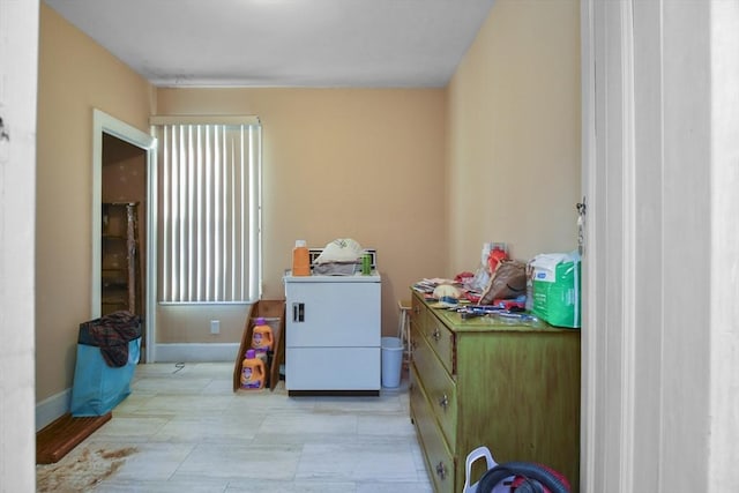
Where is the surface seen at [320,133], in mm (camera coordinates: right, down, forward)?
(-465, -1071, 3623)

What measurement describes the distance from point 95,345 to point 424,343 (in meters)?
2.17

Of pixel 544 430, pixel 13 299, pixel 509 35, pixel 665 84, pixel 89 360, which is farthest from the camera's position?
pixel 89 360

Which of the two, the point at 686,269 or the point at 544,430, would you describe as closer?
the point at 686,269

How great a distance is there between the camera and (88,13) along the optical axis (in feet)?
8.17

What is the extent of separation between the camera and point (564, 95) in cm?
149

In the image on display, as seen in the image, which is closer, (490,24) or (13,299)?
(13,299)

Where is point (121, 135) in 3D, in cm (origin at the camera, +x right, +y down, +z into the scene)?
(-203, -91, 314)

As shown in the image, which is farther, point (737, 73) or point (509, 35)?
point (509, 35)

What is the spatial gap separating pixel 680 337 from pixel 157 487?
7.07 feet

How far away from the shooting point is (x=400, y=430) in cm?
233

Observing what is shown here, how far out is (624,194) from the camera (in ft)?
2.27

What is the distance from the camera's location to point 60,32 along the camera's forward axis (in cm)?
252

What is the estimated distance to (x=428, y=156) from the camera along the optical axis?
12.0ft

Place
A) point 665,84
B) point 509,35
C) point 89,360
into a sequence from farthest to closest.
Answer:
point 89,360
point 509,35
point 665,84

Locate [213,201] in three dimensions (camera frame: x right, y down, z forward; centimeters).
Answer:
(-147, -42, 360)

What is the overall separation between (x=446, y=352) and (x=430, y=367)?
0.39 m

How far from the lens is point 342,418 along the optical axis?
2.49 meters

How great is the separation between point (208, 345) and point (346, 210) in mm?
1832

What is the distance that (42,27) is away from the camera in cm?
236

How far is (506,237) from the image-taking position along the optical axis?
82.4 inches

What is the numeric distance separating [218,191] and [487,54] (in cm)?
256

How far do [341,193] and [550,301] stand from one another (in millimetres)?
2646
